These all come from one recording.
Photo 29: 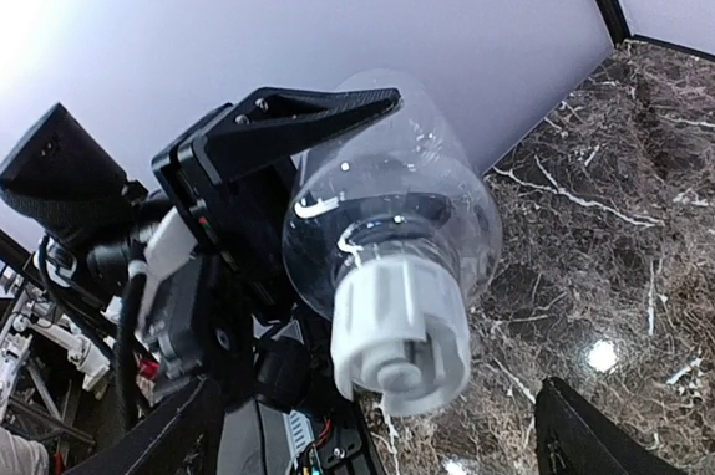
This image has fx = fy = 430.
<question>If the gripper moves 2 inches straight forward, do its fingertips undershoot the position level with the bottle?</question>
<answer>no</answer>
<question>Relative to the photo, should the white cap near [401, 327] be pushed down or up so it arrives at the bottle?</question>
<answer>up</answer>
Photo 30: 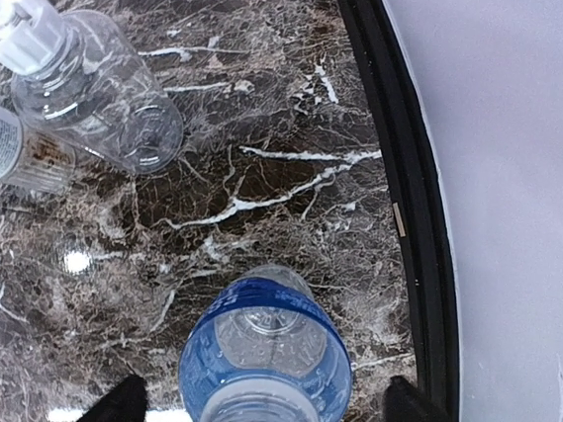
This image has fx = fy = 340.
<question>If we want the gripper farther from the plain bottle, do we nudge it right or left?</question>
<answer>right</answer>
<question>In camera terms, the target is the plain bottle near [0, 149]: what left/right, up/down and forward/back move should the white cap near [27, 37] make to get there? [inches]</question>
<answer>left: 3.2 inches, down: 0.9 inches and forward: 3.1 inches</answer>
